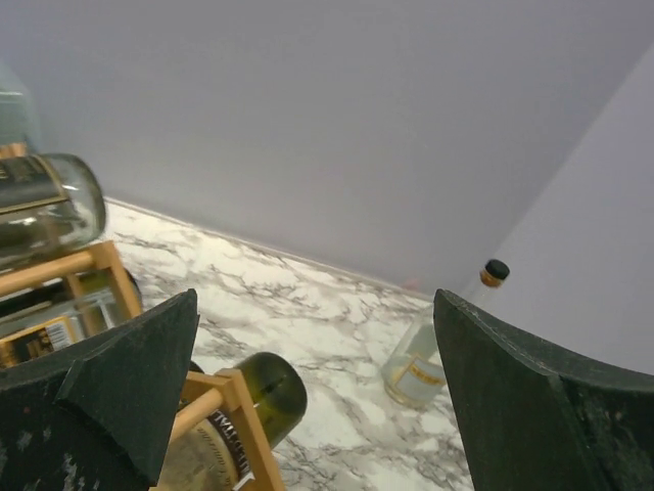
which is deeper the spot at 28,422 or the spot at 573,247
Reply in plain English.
Probably the spot at 573,247.
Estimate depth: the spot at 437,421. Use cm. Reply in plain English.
It's about 59.0cm away.
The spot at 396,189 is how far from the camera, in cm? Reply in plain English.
70.2cm, roughly.
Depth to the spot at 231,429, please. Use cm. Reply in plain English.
Roughly 28.6cm.
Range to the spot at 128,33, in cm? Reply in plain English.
It's about 56.7cm away.
